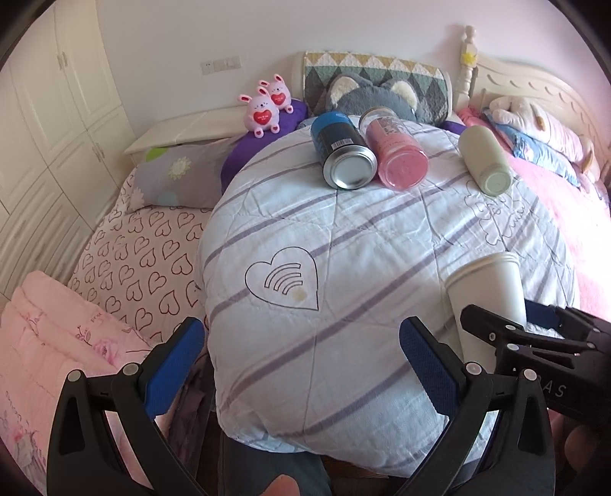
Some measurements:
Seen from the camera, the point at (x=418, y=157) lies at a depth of 23.8 centimeters.
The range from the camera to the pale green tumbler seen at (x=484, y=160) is 24.3 centimeters.
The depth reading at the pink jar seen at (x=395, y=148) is 23.5 centimeters.
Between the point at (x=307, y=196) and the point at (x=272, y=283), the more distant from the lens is the point at (x=307, y=196).
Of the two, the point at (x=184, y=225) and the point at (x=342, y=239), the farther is the point at (x=184, y=225).
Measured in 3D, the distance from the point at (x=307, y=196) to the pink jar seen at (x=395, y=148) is 11.8 centimeters.
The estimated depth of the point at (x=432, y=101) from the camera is 77.0 centimeters.
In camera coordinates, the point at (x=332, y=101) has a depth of 81.6 centimeters.
